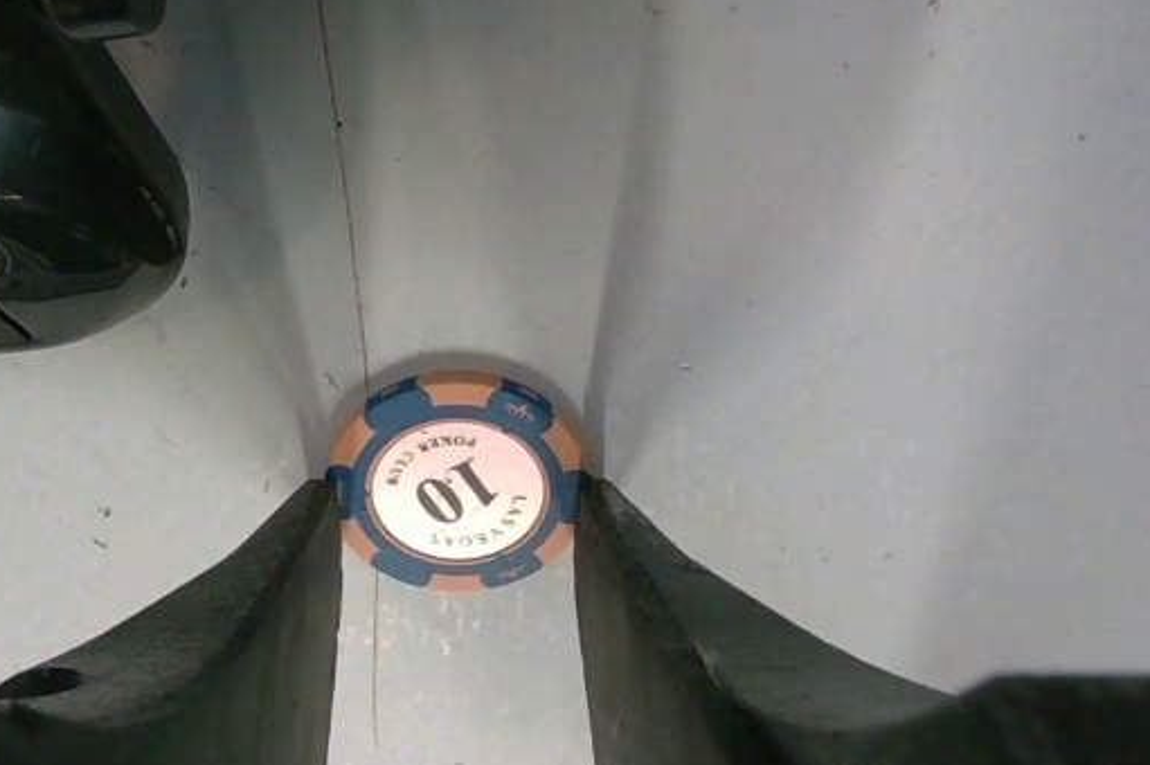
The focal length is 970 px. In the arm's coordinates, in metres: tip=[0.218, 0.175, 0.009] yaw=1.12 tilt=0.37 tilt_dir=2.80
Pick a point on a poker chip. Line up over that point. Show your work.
Poker chip: at (457, 451)
Going straight down, the gripper lands at: (459, 499)
Error right in the picture ~ 0.000 m
Error up in the picture ~ 0.010 m
Picture right, in the arm's axes = (cos(yaw), sin(yaw)) = (cos(1.12), sin(1.12)) = (0.436, 0.900)
Picture up, in the arm's axes = (-sin(yaw), cos(yaw)) = (-0.900, 0.436)
Move = error right * picture right + error up * picture up = 0.000 * (0.436, 0.900) + 0.010 * (-0.900, 0.436) = (-0.009, 0.004) m
Goal = tip + move = (0.218, 0.175) + (-0.009, 0.004) = (0.209, 0.179) m
Distance to move = sqrt((-0.009)**2 + 0.004**2) = 0.010 m
Lined up to begin with (within 0.02 m)? 0.010 < 0.02, so yes
